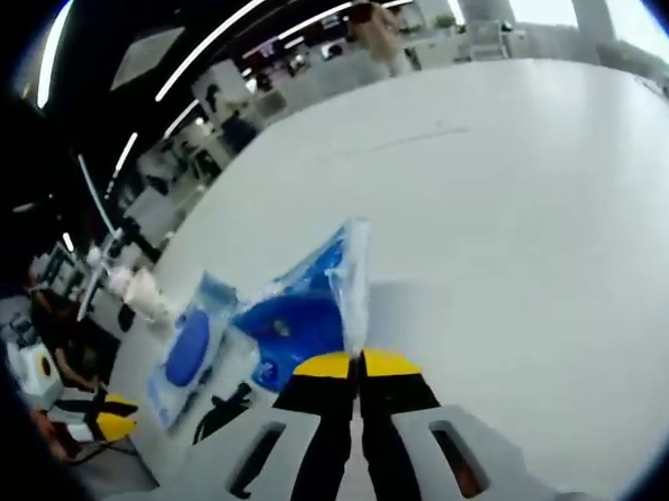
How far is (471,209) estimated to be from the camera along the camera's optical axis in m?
0.19

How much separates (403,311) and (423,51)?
3.09 m

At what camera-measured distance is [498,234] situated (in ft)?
0.54

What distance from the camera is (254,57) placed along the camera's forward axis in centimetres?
245.6

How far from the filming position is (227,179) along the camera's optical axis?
659 mm

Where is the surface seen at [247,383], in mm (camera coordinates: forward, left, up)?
(181, 79, -120)

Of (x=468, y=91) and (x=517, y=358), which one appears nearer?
(x=517, y=358)

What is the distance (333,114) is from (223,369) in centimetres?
66.5

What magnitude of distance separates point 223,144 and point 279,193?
3542 mm

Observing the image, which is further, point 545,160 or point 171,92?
point 171,92

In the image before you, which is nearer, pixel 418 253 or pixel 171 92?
pixel 418 253

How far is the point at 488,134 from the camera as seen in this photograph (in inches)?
9.82

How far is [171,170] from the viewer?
127.88 inches

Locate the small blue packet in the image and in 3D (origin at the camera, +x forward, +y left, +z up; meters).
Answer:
[299,312], at (0.146, 0.022, -0.039)

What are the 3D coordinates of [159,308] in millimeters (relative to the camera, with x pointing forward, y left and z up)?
(286, 271, -90)

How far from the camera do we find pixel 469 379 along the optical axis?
0.11 m

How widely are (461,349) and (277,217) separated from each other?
29.2 centimetres

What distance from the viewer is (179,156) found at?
127.36 inches
